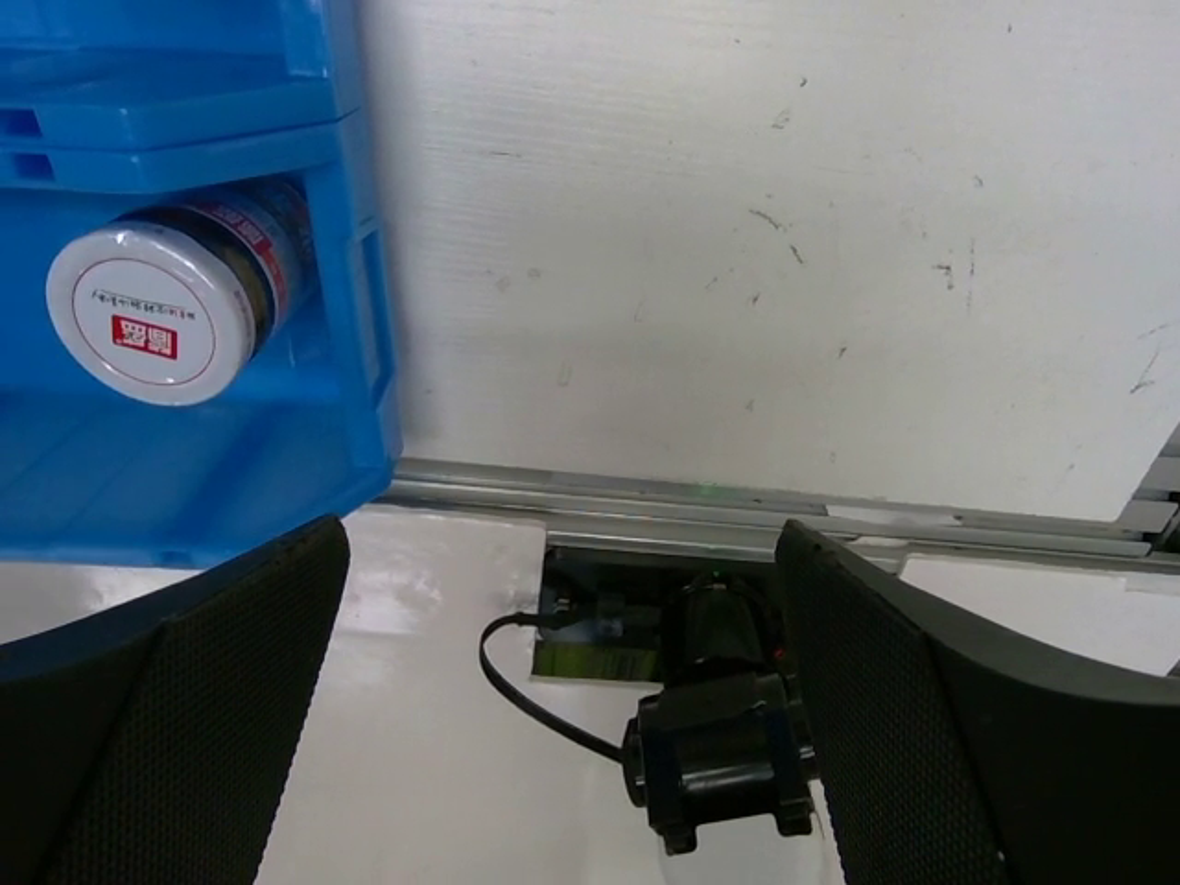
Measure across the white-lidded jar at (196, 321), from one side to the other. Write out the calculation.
Physical size ≈ 6.1 cm
Edges: (161, 205), (219, 394)
Size in pixels = sqrt((219 - 161)^2 + (394 - 205)^2) = 198 px
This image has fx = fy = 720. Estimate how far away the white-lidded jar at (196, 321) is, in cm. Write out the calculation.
Depth = focal length * physical size / size in pixels = 720 * 6.1 / 198 = 22.2 cm
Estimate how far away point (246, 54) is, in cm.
26.9
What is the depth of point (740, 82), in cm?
27.8
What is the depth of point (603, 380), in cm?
35.1
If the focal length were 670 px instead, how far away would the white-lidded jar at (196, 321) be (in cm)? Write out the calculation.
Depth = focal length * physical size / size in pixels = 670 * 6.1 / 198 = 20.6 cm
